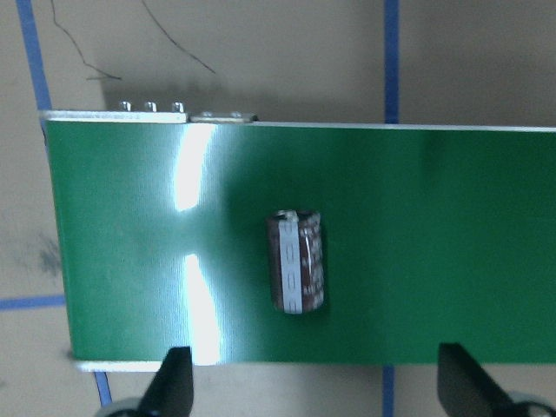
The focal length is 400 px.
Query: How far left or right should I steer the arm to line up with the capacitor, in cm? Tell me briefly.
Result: 0.5 centimetres to the left or so.
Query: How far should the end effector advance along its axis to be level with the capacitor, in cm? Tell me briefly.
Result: Roughly 6.2 centimetres.
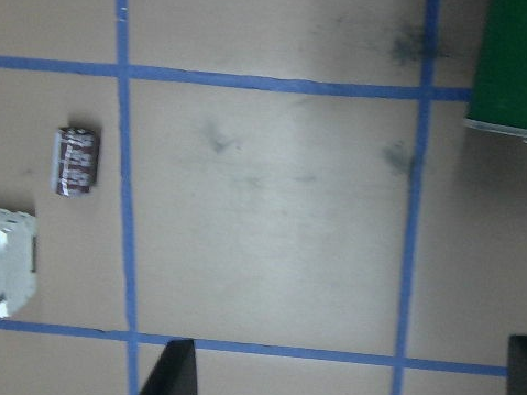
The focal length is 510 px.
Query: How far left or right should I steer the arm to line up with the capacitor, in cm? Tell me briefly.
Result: 20.5 centimetres to the left or so.
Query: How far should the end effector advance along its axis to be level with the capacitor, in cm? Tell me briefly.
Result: Roughly 26.4 centimetres.
